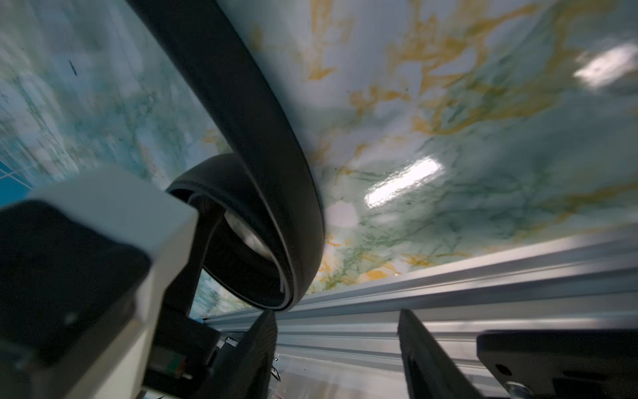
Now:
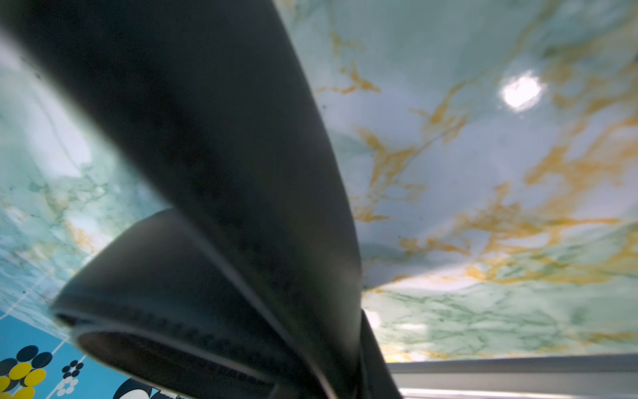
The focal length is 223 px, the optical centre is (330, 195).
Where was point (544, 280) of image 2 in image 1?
[489, 119]
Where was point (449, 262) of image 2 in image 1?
[395, 114]
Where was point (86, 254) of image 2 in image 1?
[151, 173]
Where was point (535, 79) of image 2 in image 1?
out of view
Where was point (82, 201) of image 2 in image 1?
[143, 115]
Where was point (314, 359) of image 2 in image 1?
moved
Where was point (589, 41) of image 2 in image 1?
out of view
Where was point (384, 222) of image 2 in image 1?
[333, 76]
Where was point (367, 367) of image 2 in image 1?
moved
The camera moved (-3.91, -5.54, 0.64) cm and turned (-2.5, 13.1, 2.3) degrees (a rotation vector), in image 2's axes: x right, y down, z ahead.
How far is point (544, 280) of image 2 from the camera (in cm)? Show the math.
In image 1: (489, 119)
Lens distortion: small
Corrected for the turn = (489, 119) rotated by (2.5, -13.1, -2.3) degrees = (421, 113)
Shift in y = 113 - 280 = -167 px
Pixels from centre = 113 - 195 = -82 px
Depth = (focal length * move down - pixels from centre * move ahead) / shift = (223 * (-5.54) - (-82) * 0.64) / (-167) = (-1235.42 - (-52.48)) / (-167) = -1182.94 / (-167) = 7.1 cm
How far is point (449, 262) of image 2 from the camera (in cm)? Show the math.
In image 1: (395, 114)
Lens distortion: small
Corrected for the turn = (395, 114) rotated by (2.5, -13.1, -2.3) degrees = (340, 105)
Shift in y = 105 - 262 = -157 px
Pixels from centre = 105 - 195 = -90 px
Depth = (focal length * move down - pixels from centre * move ahead) / shift = (223 * (-5.54) - (-90) * 0.64) / (-157) = (-1235.42 - (-57.6)) / (-157) = -1177.82 / (-157) = 7.5 cm
